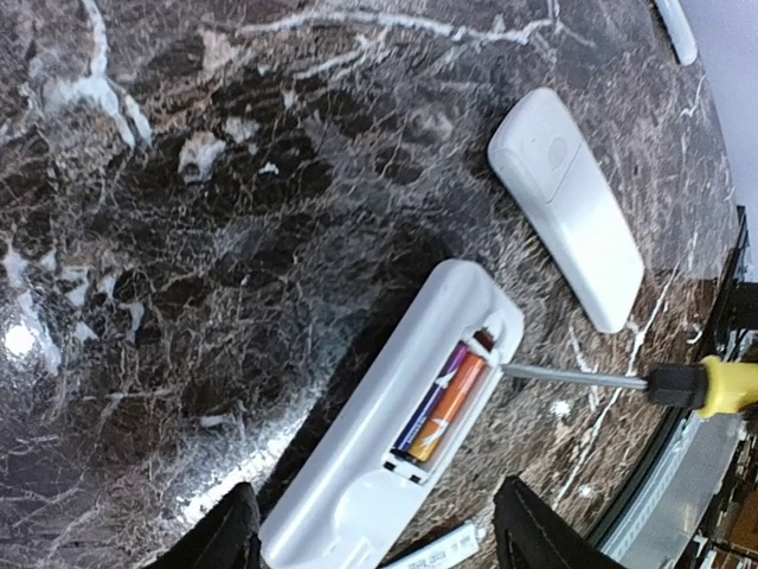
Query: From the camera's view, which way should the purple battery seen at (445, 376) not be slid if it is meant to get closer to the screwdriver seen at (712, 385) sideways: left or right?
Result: left
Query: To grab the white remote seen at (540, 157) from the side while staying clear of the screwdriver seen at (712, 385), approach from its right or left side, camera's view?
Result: left
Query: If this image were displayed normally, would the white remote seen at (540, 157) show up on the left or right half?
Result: right
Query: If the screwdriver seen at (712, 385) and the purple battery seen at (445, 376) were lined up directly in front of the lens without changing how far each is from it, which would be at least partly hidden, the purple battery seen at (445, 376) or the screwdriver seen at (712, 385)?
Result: the purple battery
